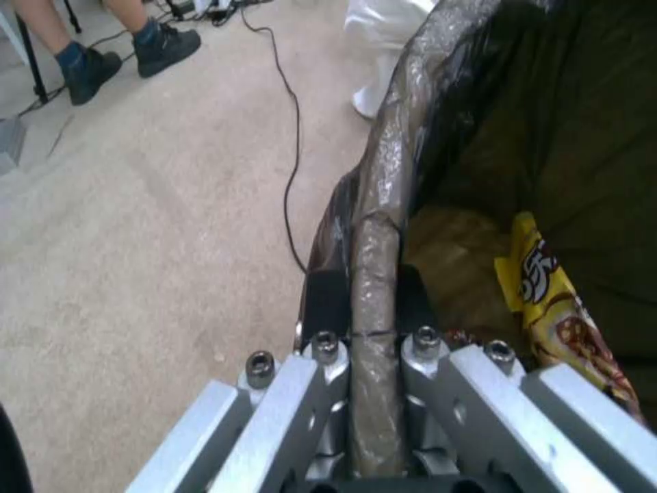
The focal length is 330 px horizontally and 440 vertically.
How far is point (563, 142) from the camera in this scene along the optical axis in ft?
0.683

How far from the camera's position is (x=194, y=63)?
136.8cm

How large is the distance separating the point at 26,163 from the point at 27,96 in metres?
0.472

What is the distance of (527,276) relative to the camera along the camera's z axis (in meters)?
0.254

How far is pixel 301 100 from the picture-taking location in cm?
109.3

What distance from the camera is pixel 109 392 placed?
0.640 m

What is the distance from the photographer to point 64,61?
1251 millimetres

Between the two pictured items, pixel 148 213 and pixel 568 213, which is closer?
pixel 568 213

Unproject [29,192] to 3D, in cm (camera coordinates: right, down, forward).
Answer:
(-95.0, -13.6, 104.2)

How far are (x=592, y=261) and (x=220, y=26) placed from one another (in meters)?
1.674

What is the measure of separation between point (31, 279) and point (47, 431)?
1.228 feet

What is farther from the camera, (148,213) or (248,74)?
(248,74)

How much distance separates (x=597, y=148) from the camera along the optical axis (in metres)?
0.200

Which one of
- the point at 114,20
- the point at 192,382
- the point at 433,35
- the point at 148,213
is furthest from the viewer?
the point at 114,20

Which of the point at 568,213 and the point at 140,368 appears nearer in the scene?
the point at 568,213

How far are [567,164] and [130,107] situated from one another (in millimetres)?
1416

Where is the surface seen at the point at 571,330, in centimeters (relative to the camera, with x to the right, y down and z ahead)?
(16.0, 4.0, 21.9)

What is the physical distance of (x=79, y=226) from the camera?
36.26 inches

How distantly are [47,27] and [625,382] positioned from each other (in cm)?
168.1

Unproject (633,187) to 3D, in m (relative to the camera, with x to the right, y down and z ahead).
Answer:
(0.179, -0.028, 0.195)

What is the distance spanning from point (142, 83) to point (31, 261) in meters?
0.705

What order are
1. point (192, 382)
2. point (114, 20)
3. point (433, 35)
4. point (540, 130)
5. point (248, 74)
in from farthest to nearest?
point (114, 20) > point (248, 74) > point (192, 382) > point (540, 130) > point (433, 35)

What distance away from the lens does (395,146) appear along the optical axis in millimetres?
125
